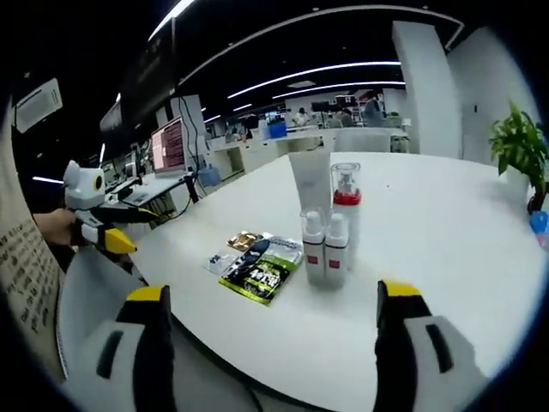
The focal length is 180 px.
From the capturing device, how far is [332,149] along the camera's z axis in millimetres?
2205

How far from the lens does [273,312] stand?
224mm

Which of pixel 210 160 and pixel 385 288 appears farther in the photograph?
pixel 210 160

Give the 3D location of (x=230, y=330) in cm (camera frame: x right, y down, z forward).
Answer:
(-5.9, 17.5, 20.2)

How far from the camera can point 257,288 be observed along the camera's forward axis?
0.876 feet

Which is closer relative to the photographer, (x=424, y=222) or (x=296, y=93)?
(x=424, y=222)

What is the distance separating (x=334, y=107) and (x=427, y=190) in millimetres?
4632

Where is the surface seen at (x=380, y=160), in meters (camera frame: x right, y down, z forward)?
(0.548, -0.232, 0.782)

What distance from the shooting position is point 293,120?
488.8 cm

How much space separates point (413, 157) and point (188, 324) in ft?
3.75

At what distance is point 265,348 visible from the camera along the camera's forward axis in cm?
17.1

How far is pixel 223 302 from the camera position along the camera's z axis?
0.828 ft

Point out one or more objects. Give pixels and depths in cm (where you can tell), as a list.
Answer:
- red collar [346, 199]: 21.9 cm
- white desk [429, 257]
- tall white tube [310, 182]: 24.8 cm
- green-and-black packet [259, 277]: 28.8 cm

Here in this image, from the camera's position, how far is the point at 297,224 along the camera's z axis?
427 millimetres

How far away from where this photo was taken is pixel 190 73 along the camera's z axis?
9.167 feet

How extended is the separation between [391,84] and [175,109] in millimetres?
6048

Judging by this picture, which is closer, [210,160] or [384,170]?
[384,170]

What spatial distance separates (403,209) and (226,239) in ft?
1.50
